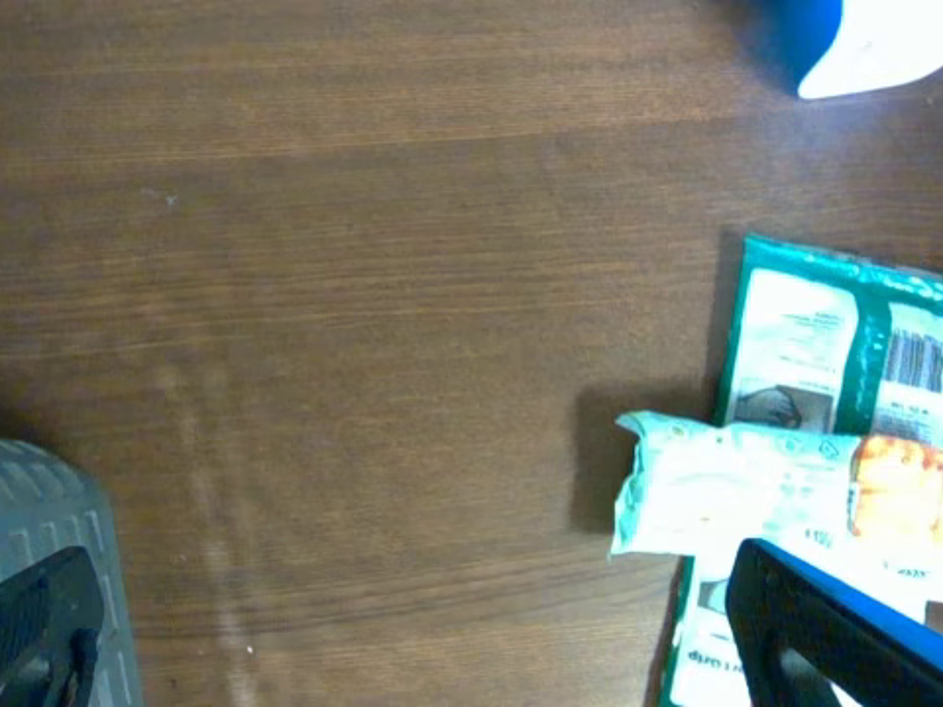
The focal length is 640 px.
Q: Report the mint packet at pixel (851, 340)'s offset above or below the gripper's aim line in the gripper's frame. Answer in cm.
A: Down: 7.7 centimetres.
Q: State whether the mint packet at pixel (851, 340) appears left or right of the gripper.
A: Right.
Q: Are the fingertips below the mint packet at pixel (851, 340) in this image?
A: Yes.
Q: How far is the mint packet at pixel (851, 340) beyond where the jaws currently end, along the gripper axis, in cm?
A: Approximately 25.2 centimetres.
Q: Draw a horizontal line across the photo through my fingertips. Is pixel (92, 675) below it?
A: Yes.
